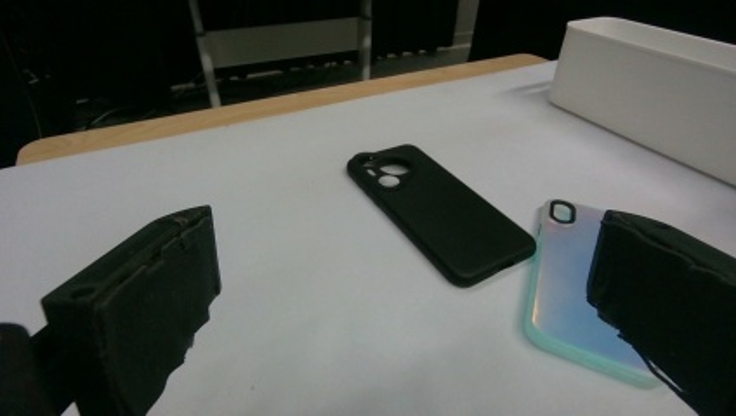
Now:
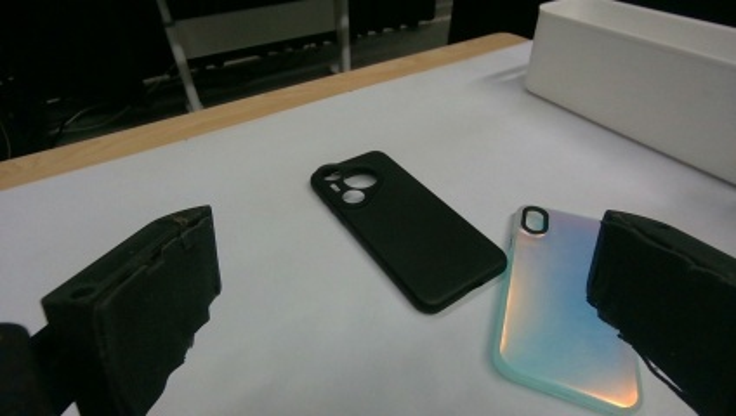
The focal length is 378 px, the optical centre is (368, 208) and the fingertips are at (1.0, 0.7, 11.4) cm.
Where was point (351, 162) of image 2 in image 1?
[386, 152]
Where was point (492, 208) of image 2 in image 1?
[520, 201]
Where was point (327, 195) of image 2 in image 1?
[362, 178]
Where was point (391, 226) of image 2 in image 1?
[425, 208]
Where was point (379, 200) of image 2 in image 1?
[413, 185]
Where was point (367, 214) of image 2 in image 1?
[401, 196]
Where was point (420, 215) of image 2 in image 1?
[453, 201]
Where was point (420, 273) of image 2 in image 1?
[454, 250]
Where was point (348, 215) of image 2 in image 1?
[383, 197]
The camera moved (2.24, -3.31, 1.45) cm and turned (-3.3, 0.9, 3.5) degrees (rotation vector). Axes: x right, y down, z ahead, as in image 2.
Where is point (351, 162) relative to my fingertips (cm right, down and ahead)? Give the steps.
In image 1: (386, 152)
Lens distortion: small
With the camera's turn undone = (386, 152) rotated by (3.3, -0.9, -3.5) degrees = (376, 129)
Parallax in y = 129 - 162 = -33 px
Pixels from centre = 129 - 208 = -79 px
Depth = (focal length * move down - pixels from centre * move ahead) / parallax = (378 * (-3.31) - (-79) * 1.45) / (-33) = (-1251.18 - (-114.55)) / (-33) = -1136.63 / (-33) = 34.4 cm
Right of the camera = (x - centre x) * depth / focal length = (351 - 368) * 34.4 / 378 = -1.5 cm
Down from the camera = (y - centre y) * depth / focal length = (162 - 208) * 34.4 / 378 = -4.2 cm
From the fingertips = (right, down, depth) - fingertips = (-1.5, -4.2, 34.4) - (1.0, 0.7, 11.4) = (-2.5, -4.9, 23.0) cm
Is that point where the fingertips would close? no
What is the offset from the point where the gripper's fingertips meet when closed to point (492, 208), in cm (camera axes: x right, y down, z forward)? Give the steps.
In image 1: (520, 201)
Lens distortion: small
With the camera's turn undone = (520, 201) rotated by (3.3, -0.9, -3.5) degrees = (512, 170)
Parallax in y = 170 - 208 = -38 px
Pixels from centre = 170 - 208 = -38 px
Depth = (focal length * move down - pixels from centre * move ahead) / parallax = (378 * (-3.31) - (-38) * 1.45) / (-38) = (-1251.18 - (-55.1)) / (-38) = -1196.08 / (-38) = 31.5 cm
Right of the camera = (x - centre x) * depth / focal length = (492 - 368) * 31.5 / 378 = 10.3 cm
Down from the camera = (y - centre y) * depth / focal length = (208 - 208) * 31.5 / 378 = 0.0 cm
From the fingertips = (right, down, depth) - fingertips = (10.3, 0.0, 31.5) - (1.0, 0.7, 11.4) = (9.3, -0.7, 20.1) cm
Is that point where the fingertips would close? no
